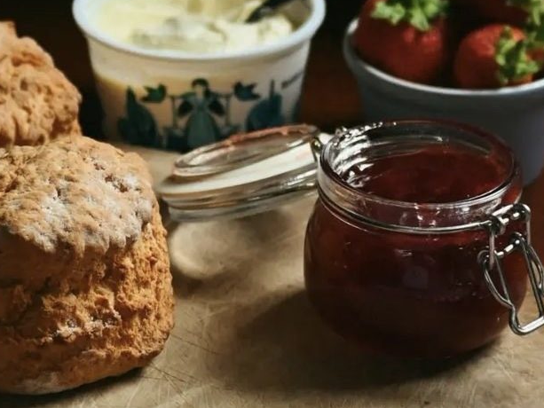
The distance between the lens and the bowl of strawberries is 74.1 centimetres.
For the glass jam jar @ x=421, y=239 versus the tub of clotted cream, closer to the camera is the glass jam jar.
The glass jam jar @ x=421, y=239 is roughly 6.8 centimetres across.
